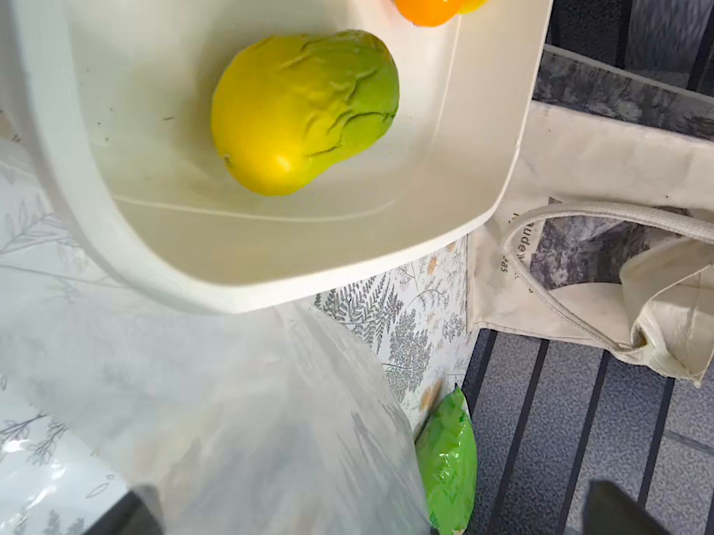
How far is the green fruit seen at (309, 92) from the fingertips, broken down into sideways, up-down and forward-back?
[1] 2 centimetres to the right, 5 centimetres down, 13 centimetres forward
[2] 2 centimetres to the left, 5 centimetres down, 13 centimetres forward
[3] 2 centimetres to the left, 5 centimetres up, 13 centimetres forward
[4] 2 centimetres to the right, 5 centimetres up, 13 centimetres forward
[3] 2 centimetres to the left, 5 centimetres up, 13 centimetres forward
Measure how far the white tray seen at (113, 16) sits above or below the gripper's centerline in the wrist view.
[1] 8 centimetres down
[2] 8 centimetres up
[2] 8 centimetres up
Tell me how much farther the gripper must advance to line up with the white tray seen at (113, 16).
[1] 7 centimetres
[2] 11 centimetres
[2] 11 centimetres
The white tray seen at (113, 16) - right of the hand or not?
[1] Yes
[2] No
[2] No
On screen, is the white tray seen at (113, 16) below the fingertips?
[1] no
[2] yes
[1] no
